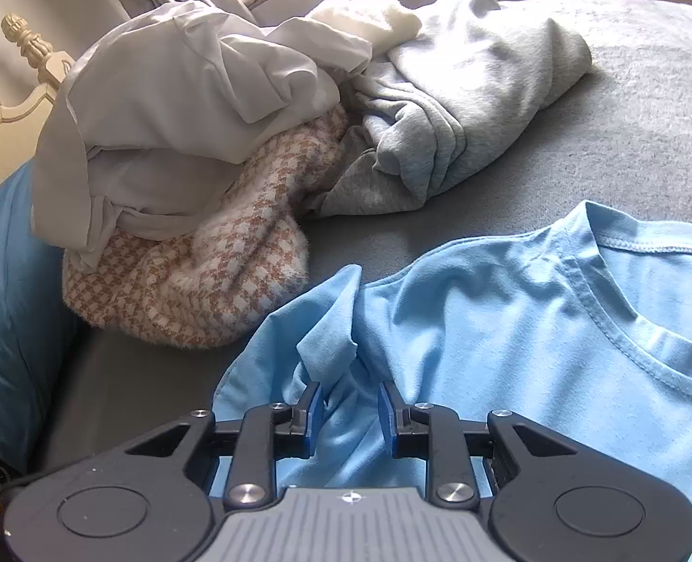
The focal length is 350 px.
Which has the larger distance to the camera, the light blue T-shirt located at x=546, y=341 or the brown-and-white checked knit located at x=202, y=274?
the brown-and-white checked knit

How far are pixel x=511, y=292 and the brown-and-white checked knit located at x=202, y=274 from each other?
0.182 m

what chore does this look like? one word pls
Laundry

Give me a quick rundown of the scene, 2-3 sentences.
A dark two-jaw gripper is reaching over a garment spread on a grey surface. Behind it is a loose heap of fabric, including a smooth off-white piece, a fuzzy checked one and a grey one. Part of a cream carved post and a blue cushion-like item show at the left.

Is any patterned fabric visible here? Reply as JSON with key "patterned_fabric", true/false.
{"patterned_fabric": true}

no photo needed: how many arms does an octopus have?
An octopus has eight arms.

